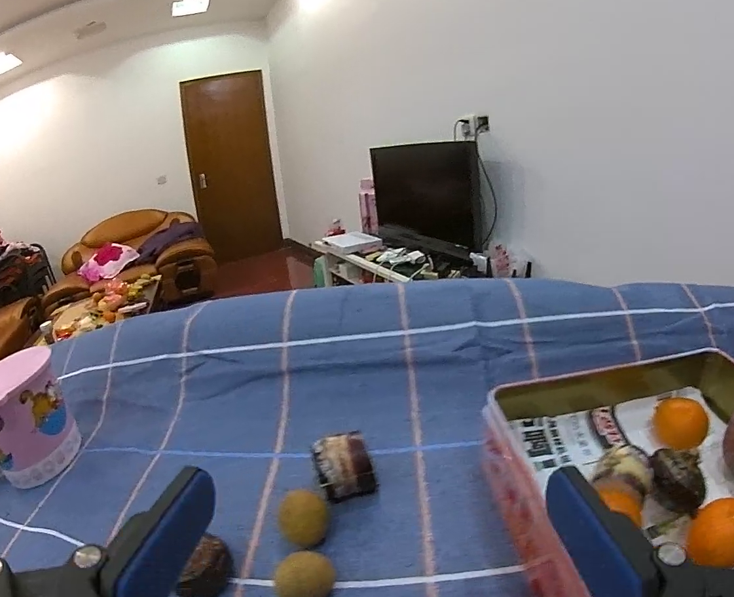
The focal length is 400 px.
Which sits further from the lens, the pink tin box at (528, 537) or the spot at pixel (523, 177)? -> the spot at pixel (523, 177)
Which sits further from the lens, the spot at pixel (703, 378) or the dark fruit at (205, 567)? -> the spot at pixel (703, 378)
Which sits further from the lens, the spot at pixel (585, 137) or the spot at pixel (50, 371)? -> the spot at pixel (585, 137)
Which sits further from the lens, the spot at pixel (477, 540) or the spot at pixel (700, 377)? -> the spot at pixel (700, 377)
